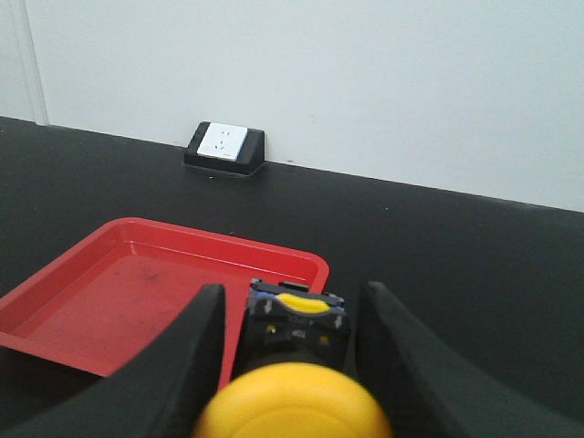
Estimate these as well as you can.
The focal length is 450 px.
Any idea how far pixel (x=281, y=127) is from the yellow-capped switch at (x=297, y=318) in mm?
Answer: 855 mm
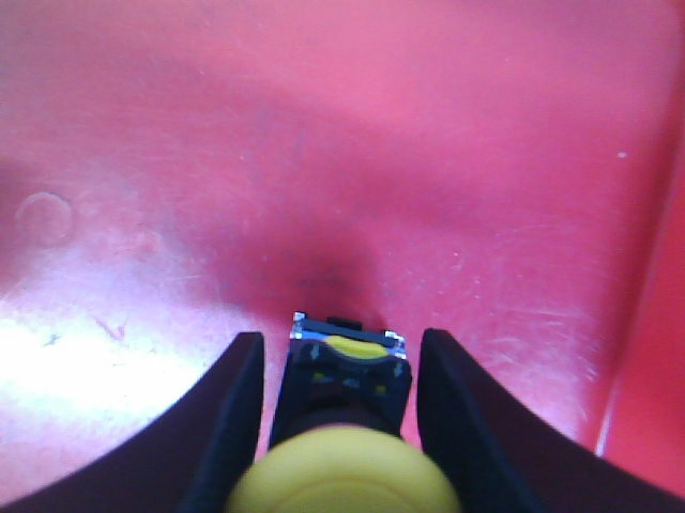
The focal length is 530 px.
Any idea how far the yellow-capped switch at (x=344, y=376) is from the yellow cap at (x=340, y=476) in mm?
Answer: 41 mm
